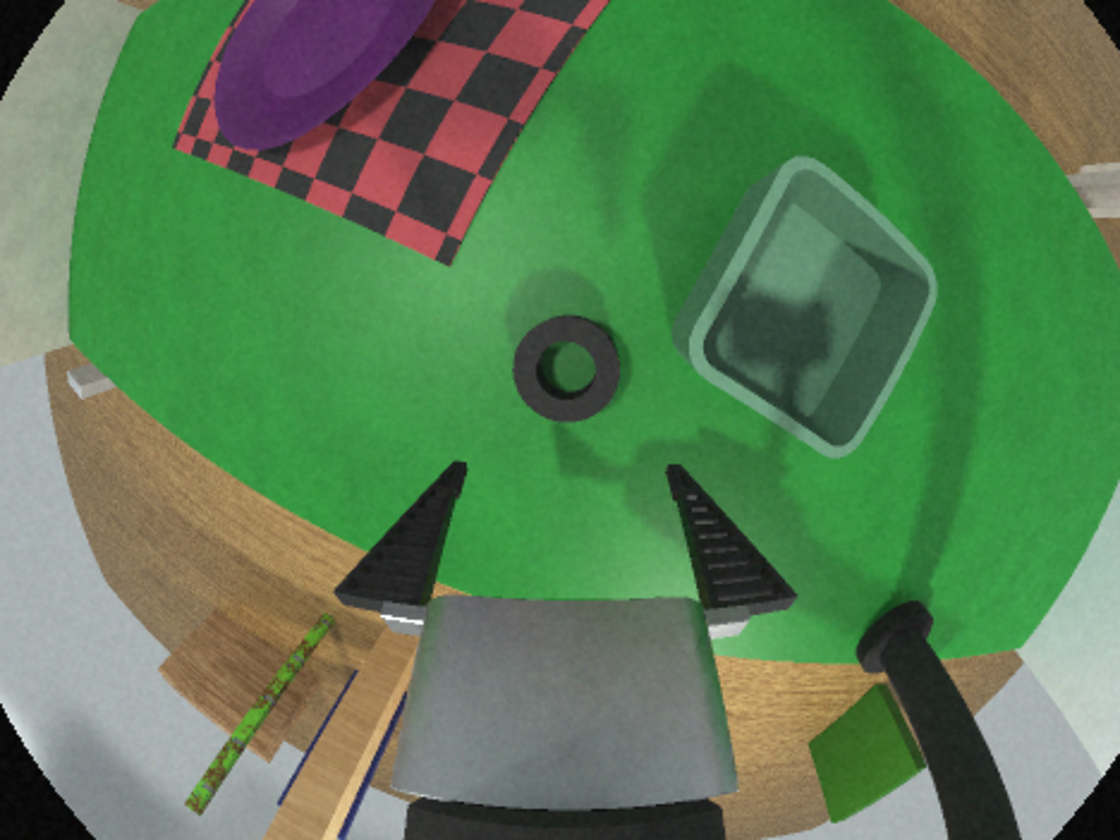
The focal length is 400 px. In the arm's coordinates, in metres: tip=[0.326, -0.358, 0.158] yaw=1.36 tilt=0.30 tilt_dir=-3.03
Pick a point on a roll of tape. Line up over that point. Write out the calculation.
Roll of tape: at (563, 400)
Spot straight below the gripper: (580, 412)
Error right in the picture ≈ -0.008 m
Error up in the picture ≈ 0.013 m
Picture right, in the arm's axes = (cos(yaw), sin(yaw)) = (cos(1.36), sin(1.36)) = (0.209, 0.978)
Picture up, in the arm's axes = (-sin(yaw), cos(yaw)) = (-0.978, 0.209)
Move = error right * picture right + error up * picture up = -0.008 * (0.209, 0.978) + 0.013 * (-0.978, 0.209) = (-0.014, -0.005) m
Target = tip + move = (0.326, -0.358) + (-0.014, -0.005) = (0.312, -0.363) m
Distance to move = sqrt((-0.014)^2 + (-0.005)^2) = 0.015 m
Lined up before moving (within 0.02 m)? 0.015 < 0.02, so yes
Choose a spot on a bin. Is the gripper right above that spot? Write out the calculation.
Bin: at (807, 307)
Spot straight below the gripper: (580, 412)
Error right in the picture ≈ 0.134 m
Error up in the picture ≈ 0.071 m
Picture right, in the arm's axes = (cos(yaw), sin(yaw)) = (cos(1.36), sin(1.36)) = (0.209, 0.978)
Picture up, in the arm's axes = (-sin(yaw), cos(yaw)) = (-0.978, 0.209)
Move = error right * picture right + error up * picture up = 0.134 * (0.209, 0.978) + 0.071 * (-0.978, 0.209) = (-0.041, 0.146) m
Target = tip + move = (0.326, -0.358) + (-0.041, 0.146) = (0.285, -0.212) m
Distance to move = sqrt((-0.041)^2 + 0.146^2) = 0.152 m
Lined up (within 0.02 m)? 0.152 >= 0.02, so no
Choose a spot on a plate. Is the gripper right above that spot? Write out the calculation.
Plate: at (329, 44)
Spot straight below the gripper: (580, 412)
Error right in the picture ≈ -0.187 m
Error up in the picture ≈ 0.274 m
Picture right, in the arm's axes = (cos(yaw), sin(yaw)) = (cos(1.36), sin(1.36)) = (0.209, 0.978)
Picture up, in the arm's axes = (-sin(yaw), cos(yaw)) = (-0.978, 0.209)
Move = error right * picture right + error up * picture up = -0.187 * (0.209, 0.978) + 0.274 * (-0.978, 0.209) = (-0.307, -0.126) m
Target = tip + move = (0.326, -0.358) + (-0.307, -0.126) = (0.019, -0.484) m
Distance to move = sqrt((-0.307)^2 + (-0.126)^2) = 0.332 m
Lined up (within 0.02 m)? 0.332 >= 0.02, so no
